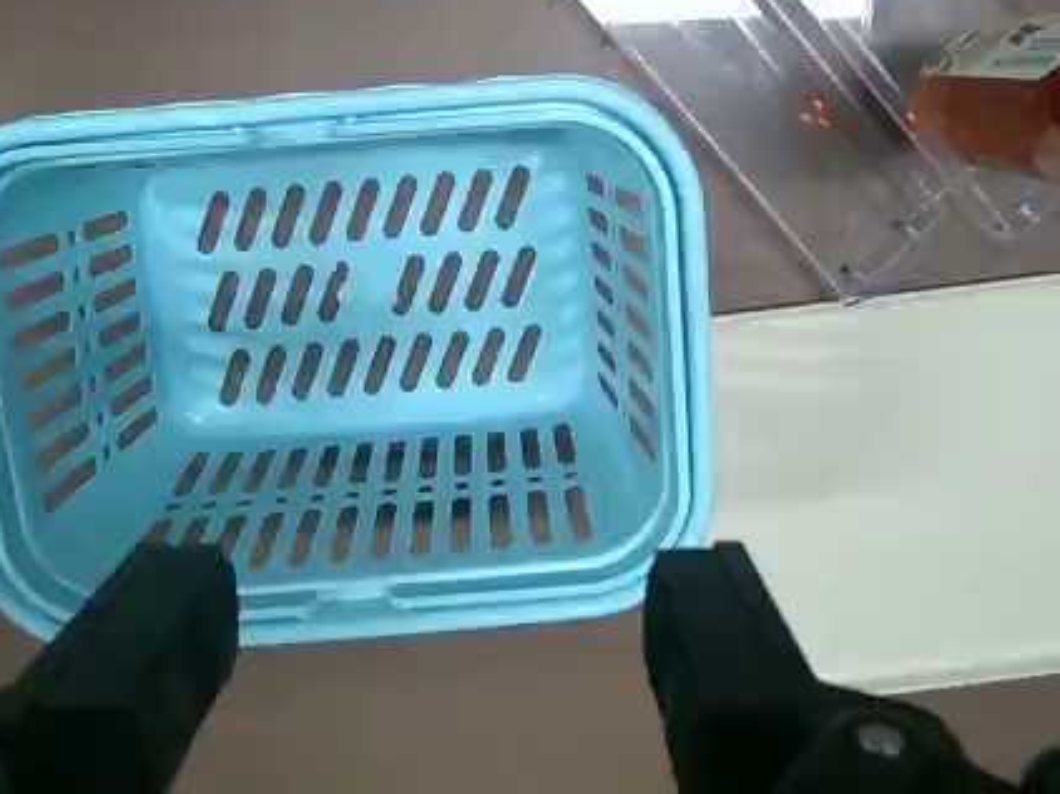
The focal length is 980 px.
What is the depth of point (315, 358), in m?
0.583
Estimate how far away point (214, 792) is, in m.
0.639
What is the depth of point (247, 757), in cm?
63.4
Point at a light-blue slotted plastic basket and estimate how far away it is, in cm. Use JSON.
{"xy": [373, 345], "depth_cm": 58.0}
